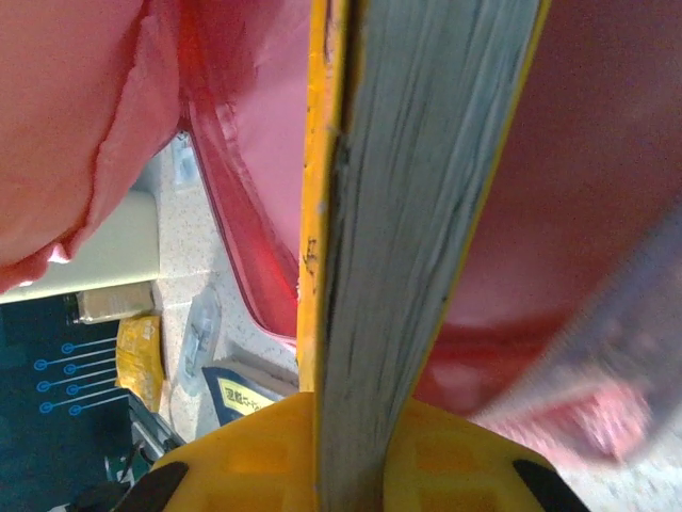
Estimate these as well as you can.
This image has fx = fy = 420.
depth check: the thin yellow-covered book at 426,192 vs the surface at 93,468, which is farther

the surface at 93,468

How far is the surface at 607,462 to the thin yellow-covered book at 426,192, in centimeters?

17.3 centimeters

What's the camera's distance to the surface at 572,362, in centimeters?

17.3 centimeters

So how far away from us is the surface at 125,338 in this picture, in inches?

23.3 inches

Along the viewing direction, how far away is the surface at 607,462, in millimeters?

166 millimeters

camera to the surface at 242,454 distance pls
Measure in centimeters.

7.2 centimeters

